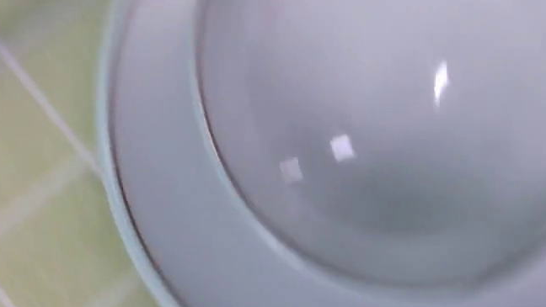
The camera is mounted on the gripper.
Estimate how far pixel (442,180) lies from pixel (214,225) in the physical scene. Tell me briefly. -> They're about 3.0 inches apart.
Tell me how far into the scene pixel (442,180) sits, measured from the camera. Tell me briefly. -> 9.8 inches.
Give the depth of pixel (396,22) relative to the camera. Tell me briefly. -> Estimated at 9.9 inches.
I need the actual distance from pixel (314,270) to pixel (77,34), not the on-screen one. Tell me briefly. -> About 4.3 inches, straight-line.
Along the viewing direction, how far away is pixel (214,225)? Tell me briefly. -> It's 9.5 inches away.
please estimate depth for pixel (139,145)
Tell me briefly. -> It's roughly 9.5 inches from the lens.
depth of pixel (77,34)
Tell me briefly. -> About 10.1 inches from the camera.
What distance separates pixel (524,233) from the camera? Tell me briefly. -> 9.8 inches from the camera.
